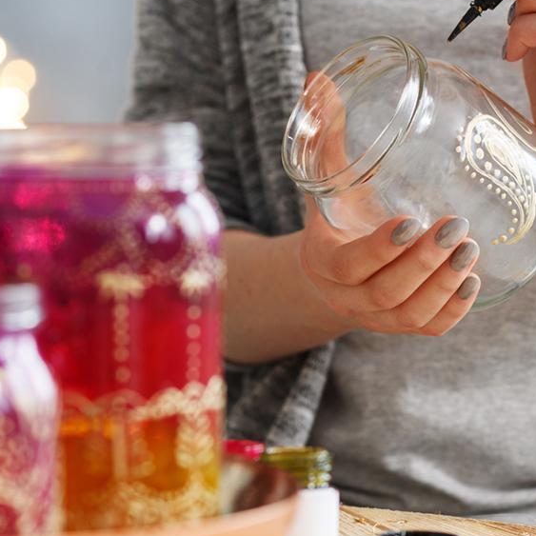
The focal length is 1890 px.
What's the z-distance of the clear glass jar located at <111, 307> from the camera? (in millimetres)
Approximately 667 millimetres.

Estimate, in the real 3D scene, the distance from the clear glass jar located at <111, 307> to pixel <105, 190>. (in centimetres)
That's roughly 4.2 centimetres.

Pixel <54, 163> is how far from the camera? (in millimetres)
Roughly 676 millimetres.

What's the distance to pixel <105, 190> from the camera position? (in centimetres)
I'd say 67.4 centimetres.

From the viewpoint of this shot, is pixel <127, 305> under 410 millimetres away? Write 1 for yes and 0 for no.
0

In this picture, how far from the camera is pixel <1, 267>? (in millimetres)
That's 677 millimetres.

